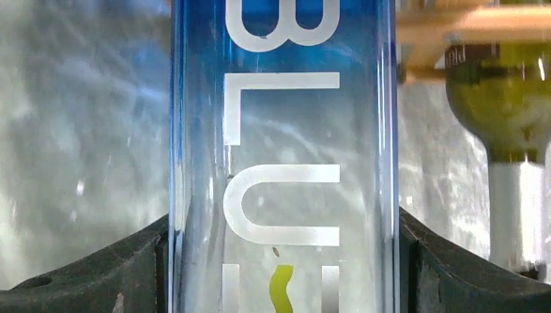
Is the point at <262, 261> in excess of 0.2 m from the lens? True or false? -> false
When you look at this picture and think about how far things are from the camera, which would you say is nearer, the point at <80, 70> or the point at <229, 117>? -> the point at <229, 117>
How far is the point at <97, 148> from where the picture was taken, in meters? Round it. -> 0.17 m
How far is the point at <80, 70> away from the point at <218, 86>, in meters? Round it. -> 0.09 m
